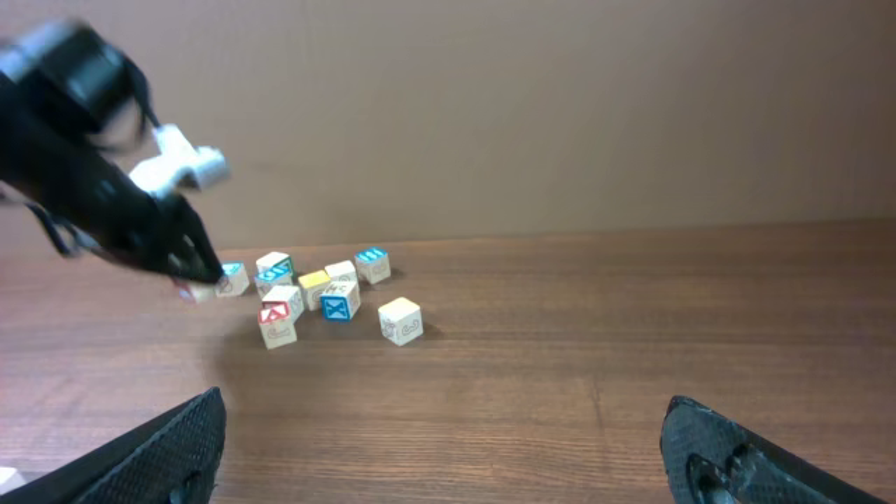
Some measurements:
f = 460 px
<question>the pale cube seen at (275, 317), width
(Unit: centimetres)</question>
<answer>approximately 3.0 cm</answer>
